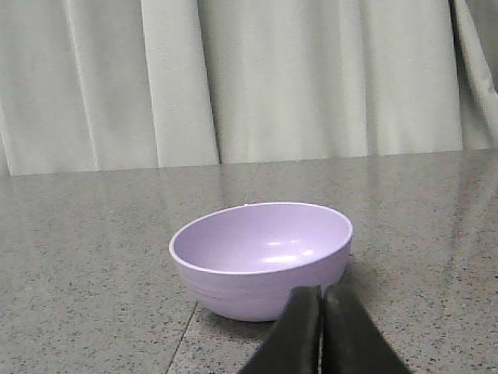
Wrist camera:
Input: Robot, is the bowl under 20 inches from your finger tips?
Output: yes
